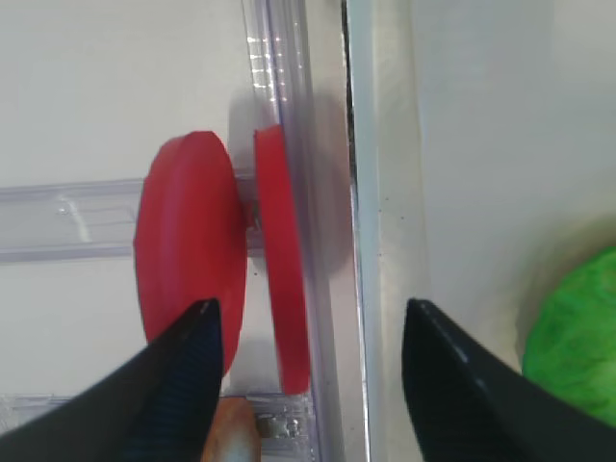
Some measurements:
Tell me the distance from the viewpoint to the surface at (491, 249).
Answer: 19.7 cm
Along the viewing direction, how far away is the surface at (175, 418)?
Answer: 8.5 cm
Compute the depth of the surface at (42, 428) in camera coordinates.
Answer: 6.5 cm
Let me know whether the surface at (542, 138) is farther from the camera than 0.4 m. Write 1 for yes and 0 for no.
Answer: 0
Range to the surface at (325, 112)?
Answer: 18.1 cm
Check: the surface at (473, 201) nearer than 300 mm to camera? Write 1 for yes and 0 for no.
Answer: 1
